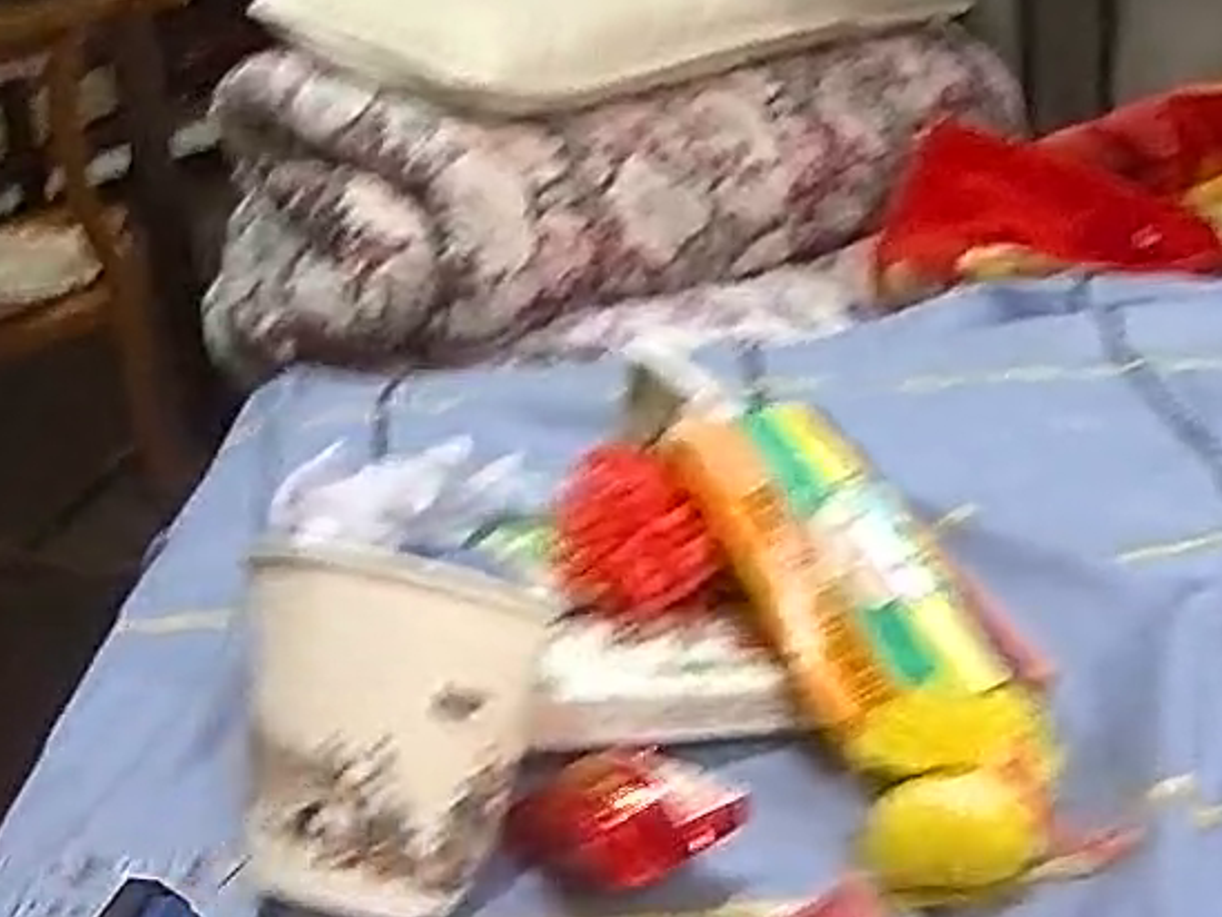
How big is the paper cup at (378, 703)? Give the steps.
Actual span ≈ 8.6 cm
Edges: (334, 915), (408, 560)
Span in pixels = √((408 − 334)² + (915 − 560)²) = 363 px
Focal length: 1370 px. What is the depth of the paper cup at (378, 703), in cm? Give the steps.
Distance = focal length × actual span / span in pixels = 1370 × 8.6 / 363 = 32.5 cm
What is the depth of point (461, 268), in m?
1.08
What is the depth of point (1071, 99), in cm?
182.1
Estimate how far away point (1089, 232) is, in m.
1.15
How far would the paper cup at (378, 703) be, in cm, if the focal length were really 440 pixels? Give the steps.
Distance = focal length × actual span / span in pixels = 440 × 8.6 / 363 = 10.4 cm
